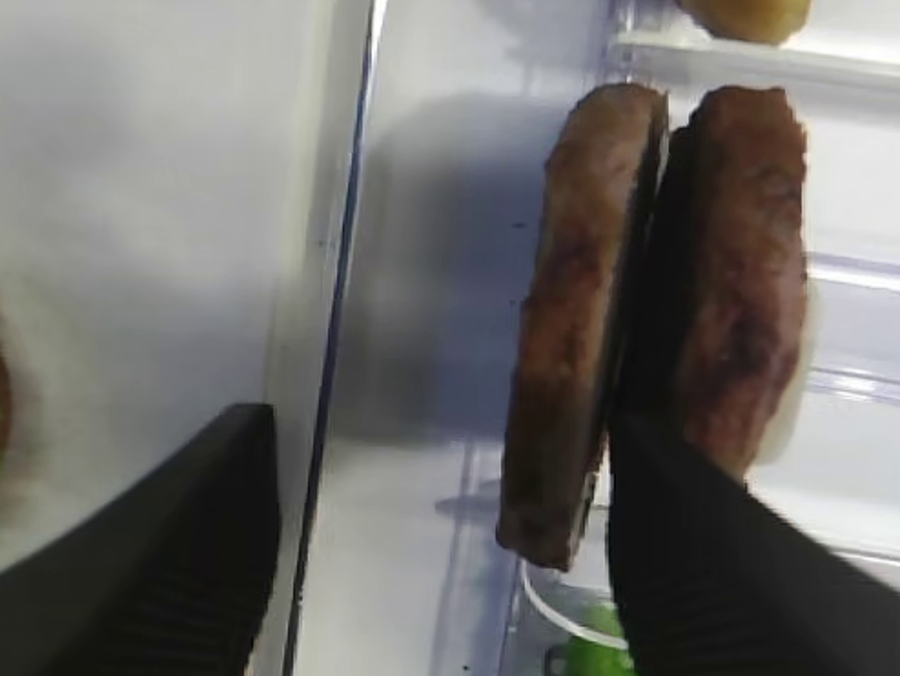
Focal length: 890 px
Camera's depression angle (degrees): 75°
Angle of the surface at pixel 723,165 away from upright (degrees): 35°
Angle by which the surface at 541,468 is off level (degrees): 20°
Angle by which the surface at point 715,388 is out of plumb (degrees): 65°
